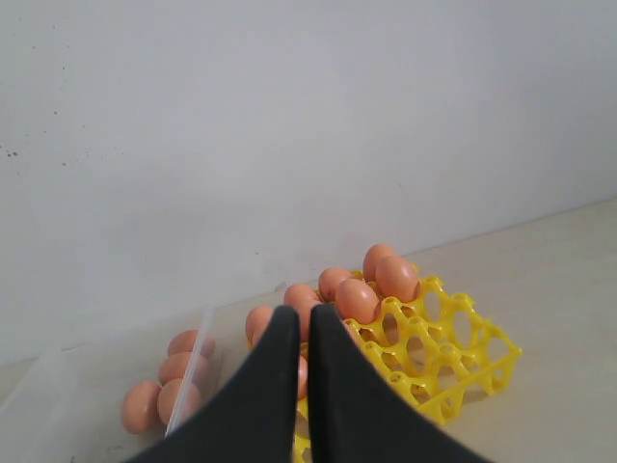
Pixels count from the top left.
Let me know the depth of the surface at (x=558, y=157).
About 23.0 in
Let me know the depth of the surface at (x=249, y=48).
About 22.6 in
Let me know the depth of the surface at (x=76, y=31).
About 23.3 in
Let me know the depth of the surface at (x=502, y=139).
About 23.0 in
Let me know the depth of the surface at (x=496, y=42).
About 21.3 in
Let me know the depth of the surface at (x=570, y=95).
About 21.9 in
